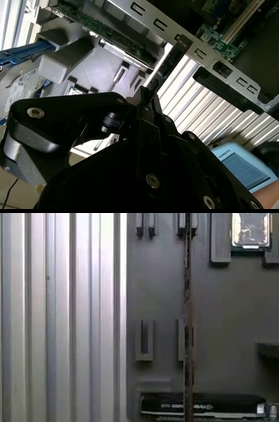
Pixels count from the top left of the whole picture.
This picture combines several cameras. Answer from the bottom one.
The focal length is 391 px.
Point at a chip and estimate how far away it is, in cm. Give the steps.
Pixel: (250, 227)
Endpoints: (232, 229), (271, 229)
Apparent size = 271 - 232 = 39 px
True size ≈ 3.4 cm
Depth = focal length × true size / apparent size = 391 × 3.4 / 39 = 34.1 cm
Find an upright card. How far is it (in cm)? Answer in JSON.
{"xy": [239, 407], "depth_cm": 27.5}
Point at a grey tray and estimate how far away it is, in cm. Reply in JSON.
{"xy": [170, 284], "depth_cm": 34.1}
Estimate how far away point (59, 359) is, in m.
0.346
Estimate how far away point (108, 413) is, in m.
0.349
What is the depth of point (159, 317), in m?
0.341
